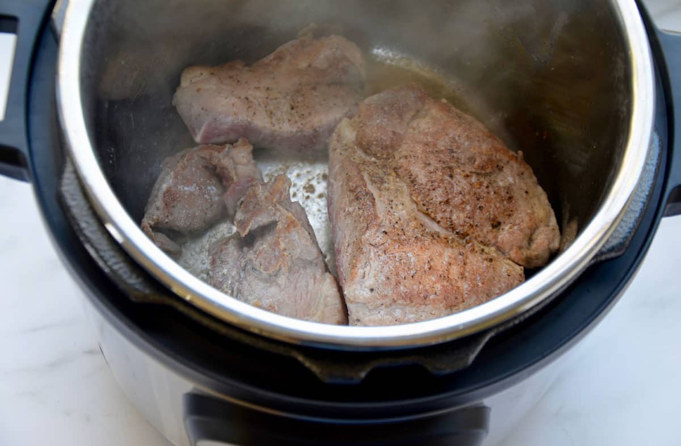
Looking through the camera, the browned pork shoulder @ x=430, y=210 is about 456 millimeters away.
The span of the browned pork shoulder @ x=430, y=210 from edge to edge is 110 millimeters.
